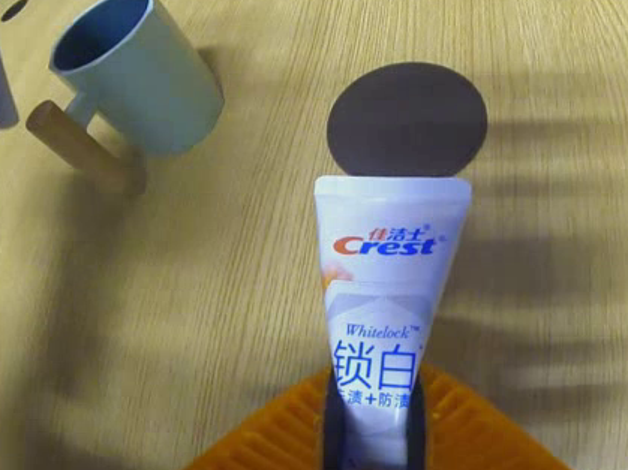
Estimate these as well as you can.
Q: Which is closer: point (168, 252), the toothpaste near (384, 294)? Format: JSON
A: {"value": "toothpaste near (384, 294)"}
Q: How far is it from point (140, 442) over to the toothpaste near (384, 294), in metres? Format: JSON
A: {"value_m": 0.156}
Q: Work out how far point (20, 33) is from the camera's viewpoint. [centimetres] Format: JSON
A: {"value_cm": 42.3}
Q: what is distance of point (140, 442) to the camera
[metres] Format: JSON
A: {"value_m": 0.199}
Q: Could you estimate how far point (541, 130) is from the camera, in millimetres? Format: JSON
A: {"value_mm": 200}
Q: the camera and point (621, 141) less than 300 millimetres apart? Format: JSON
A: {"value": true}
